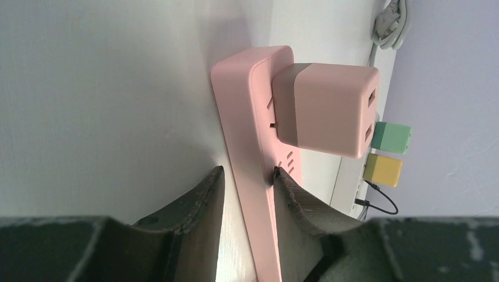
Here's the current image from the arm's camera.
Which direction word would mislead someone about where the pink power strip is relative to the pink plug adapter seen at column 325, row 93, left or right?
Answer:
Right.
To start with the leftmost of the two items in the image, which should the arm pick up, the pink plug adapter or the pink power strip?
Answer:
The pink power strip.
